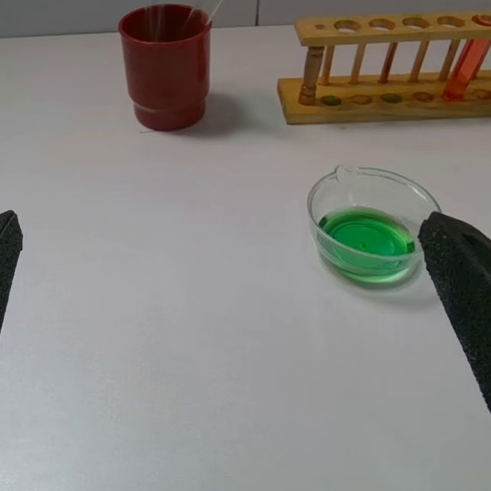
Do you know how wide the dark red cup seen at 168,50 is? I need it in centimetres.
7.2
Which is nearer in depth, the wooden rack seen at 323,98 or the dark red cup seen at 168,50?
dark red cup
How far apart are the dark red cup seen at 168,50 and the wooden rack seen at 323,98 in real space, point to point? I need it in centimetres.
16.7
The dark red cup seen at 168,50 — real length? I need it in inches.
4.5
